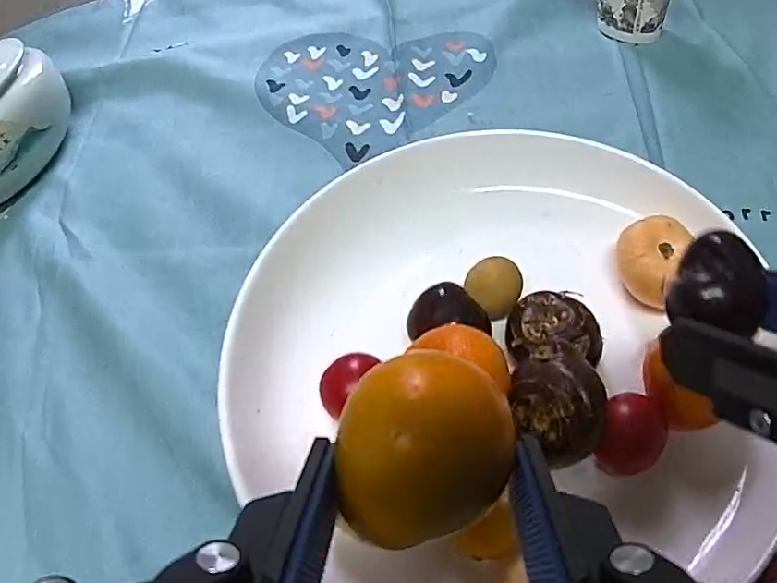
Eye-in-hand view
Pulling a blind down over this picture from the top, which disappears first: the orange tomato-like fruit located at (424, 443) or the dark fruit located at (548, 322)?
the dark fruit
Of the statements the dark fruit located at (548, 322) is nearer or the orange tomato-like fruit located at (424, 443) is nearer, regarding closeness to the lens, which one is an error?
the dark fruit is nearer
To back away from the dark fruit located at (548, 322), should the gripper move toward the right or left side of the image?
left
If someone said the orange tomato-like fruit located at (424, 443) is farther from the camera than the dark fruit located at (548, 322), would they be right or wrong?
wrong
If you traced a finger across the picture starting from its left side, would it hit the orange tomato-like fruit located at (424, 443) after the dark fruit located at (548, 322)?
no
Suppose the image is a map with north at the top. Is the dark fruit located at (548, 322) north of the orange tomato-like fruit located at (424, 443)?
yes
